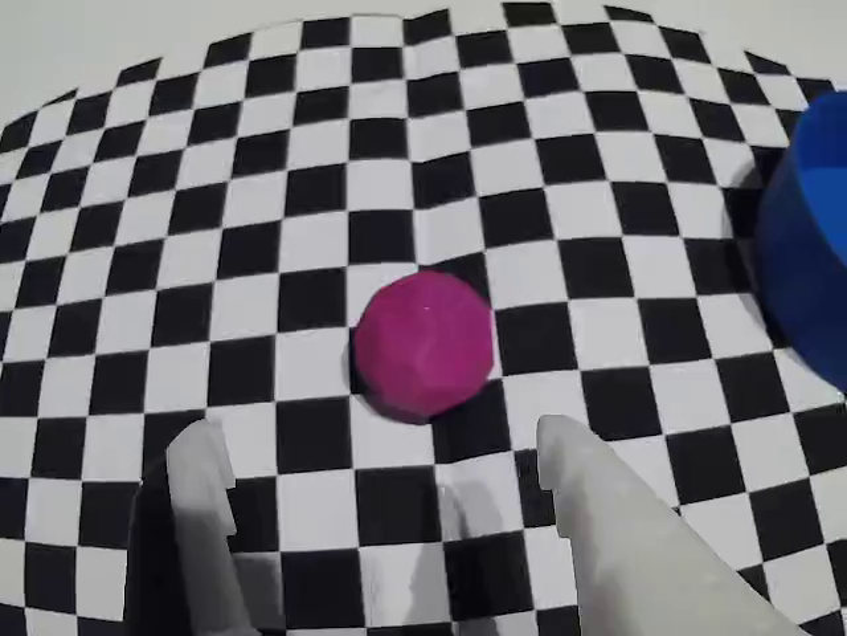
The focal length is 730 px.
(1) What's the camera's distance to the pink ball, in inches? A rough figure will do.
Solution: Roughly 6 inches.
(2) Find the depth of the blue box. Report lengths in inches. A rough figure will do.
Solution: About 7 inches.
(3) The pink ball less wide than 0.8 inches? Answer yes or no.
Solution: No.
(4) The blue box at (807, 251) from the pink ball at (425, 345), distance, in inches? A rough figure will do.
Solution: ~4 inches
